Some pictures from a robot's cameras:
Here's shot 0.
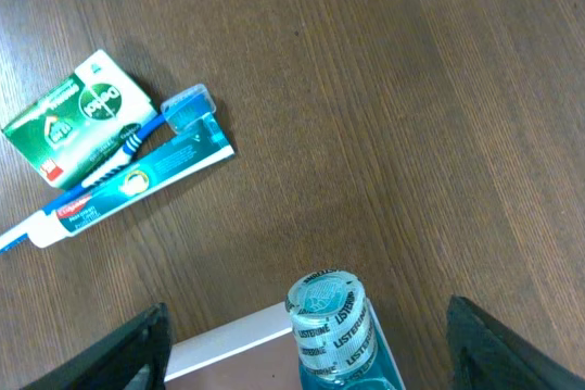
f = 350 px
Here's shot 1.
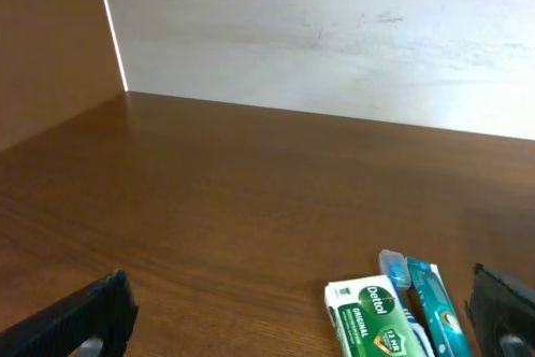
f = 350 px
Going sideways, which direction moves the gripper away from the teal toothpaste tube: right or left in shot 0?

right

